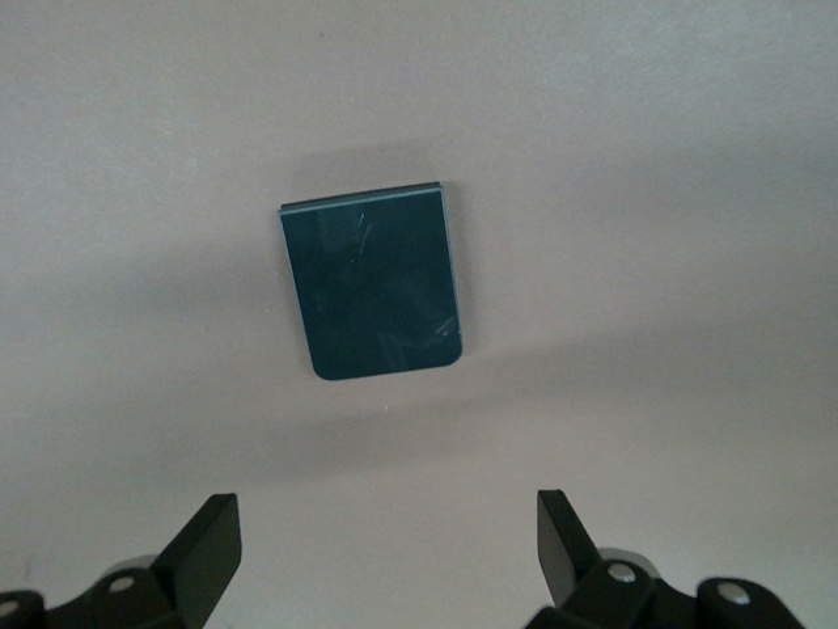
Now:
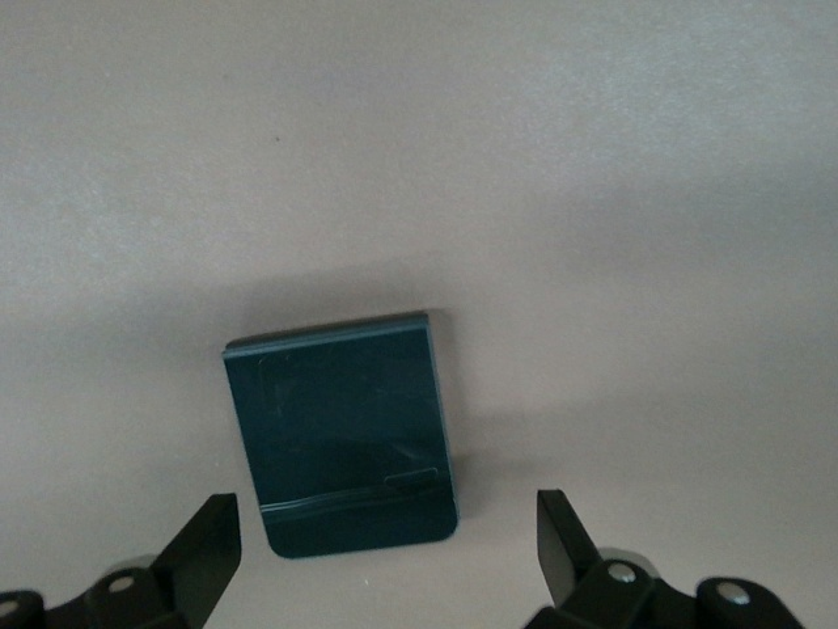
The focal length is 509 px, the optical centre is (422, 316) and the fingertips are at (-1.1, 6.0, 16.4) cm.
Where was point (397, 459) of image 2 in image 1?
[415, 300]
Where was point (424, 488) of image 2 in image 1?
[436, 325]
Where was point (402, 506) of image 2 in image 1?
[418, 337]
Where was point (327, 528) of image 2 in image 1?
[359, 355]
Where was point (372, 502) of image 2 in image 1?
[394, 335]
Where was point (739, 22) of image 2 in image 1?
out of view
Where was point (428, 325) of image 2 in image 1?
[443, 191]
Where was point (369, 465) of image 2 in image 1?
[393, 305]
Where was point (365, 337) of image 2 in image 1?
[392, 200]
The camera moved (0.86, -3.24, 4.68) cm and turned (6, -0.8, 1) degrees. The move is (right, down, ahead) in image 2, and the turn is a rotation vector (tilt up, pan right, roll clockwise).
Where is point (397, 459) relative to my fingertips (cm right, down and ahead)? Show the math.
Match in image 1: (415, 300)
Lens distortion: small
Corrected for the turn = (415, 300) rotated by (-6, 0.8, -1) degrees = (422, 353)
Disparity in y = 353 − 459 = -106 px
Pixels from centre = 353 − 316 = 37 px
Depth = (focal length × move down − pixels from centre × move ahead) / disparity = (509 × (-3.24) − 37 × 4.68) / (-106) = (-1649.16 − 173.16) / (-106) = -1822.32 / (-106) = 17.2 cm
Right of the camera = (x − centre x) × depth / focal length = (397 − 422) × 17.2 / 509 = -0.8 cm
Down from the camera = (y − centre y) × depth / focal length = (459 − 316) × 17.2 / 509 = 4.8 cm
Offset = (right, down, depth) − fingertips = (-0.8, 4.8, 17.2) − (-1.1, 6.0, 16.4) = (0.3, -1.2, 0.8) cm
Is that point where the fingertips would close? maybe
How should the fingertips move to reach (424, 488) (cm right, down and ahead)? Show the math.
Match in image 1: (436, 325)
Lens distortion: small
Corrected for the turn = (436, 325) rotated by (-6, 0.8, -1) degrees = (444, 378)
Disparity in y = 378 − 488 = -110 px
Pixels from centre = 378 − 316 = 62 px
Depth = (focal length × move down − pixels from centre × move ahead) / disparity = (509 × (-3.24) − 62 × 4.68) / (-110) = (-1649.16 − 290.16) / (-110) = -1939.32 / (-110) = 17.6 cm
Right of the camera = (x − centre x) × depth / focal length = (424 − 422) × 17.6 / 509 = 0.1 cm
Down from the camera = (y − centre y) × depth / focal length = (488 − 316) × 17.6 / 509 = 5.9 cm
Offset = (right, down, depth) − fingertips = (0.1, 5.9, 17.6) − (-1.1, 6.0, 16.4) = (1.2, -0.1, 1.2) cm
Is that point where the fingertips would close? maybe
